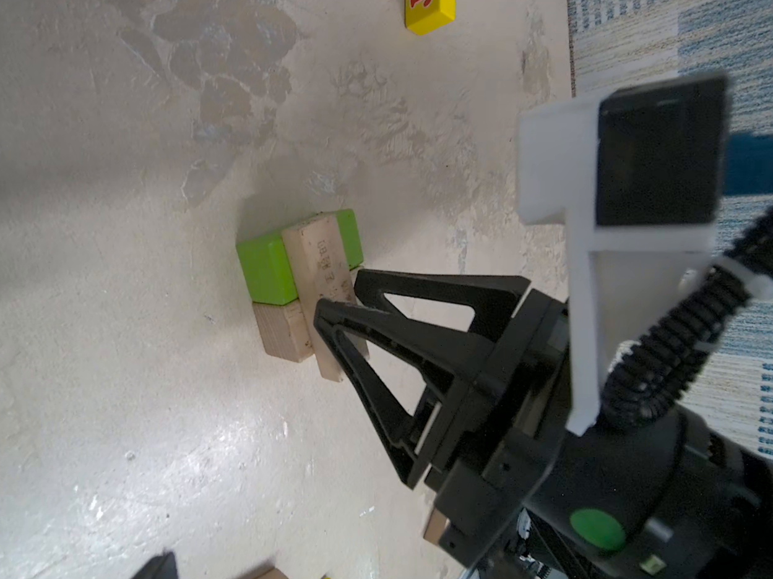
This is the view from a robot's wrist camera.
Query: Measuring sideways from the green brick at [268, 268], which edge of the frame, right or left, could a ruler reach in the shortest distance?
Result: left
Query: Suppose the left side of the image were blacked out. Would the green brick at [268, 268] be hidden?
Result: yes
